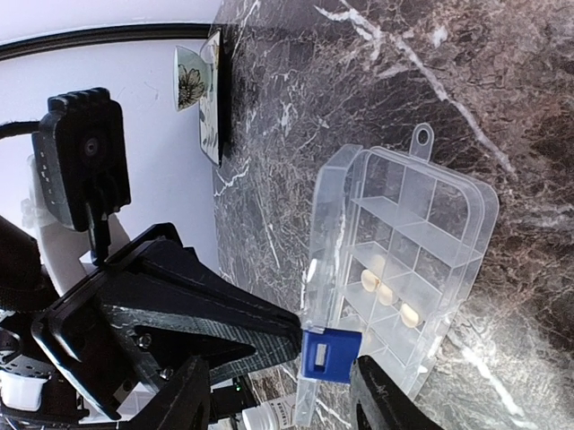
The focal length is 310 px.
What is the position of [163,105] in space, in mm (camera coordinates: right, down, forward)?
(-250, -240, 608)

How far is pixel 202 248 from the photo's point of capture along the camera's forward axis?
672 mm

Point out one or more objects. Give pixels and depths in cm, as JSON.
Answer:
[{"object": "blue latch", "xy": [328, 352], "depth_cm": 9.2}]

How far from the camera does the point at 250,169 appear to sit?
0.356 metres

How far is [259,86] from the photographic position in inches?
11.74

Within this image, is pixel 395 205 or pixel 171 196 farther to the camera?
pixel 171 196

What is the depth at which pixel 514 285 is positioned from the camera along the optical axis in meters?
0.081

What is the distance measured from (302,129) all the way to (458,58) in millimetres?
138

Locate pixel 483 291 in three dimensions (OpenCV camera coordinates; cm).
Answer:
(7.6, 2.8, 9.4)

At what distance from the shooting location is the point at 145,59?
1.904ft

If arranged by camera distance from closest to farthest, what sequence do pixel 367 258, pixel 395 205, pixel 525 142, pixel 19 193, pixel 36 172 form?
pixel 525 142
pixel 36 172
pixel 395 205
pixel 367 258
pixel 19 193

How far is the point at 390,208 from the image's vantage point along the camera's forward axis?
5.56 inches

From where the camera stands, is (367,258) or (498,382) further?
(367,258)

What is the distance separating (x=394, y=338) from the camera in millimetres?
143

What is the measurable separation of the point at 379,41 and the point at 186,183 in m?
0.571

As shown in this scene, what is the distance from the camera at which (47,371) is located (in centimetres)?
17.8

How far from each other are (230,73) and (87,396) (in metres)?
0.415

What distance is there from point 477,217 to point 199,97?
50.1 cm
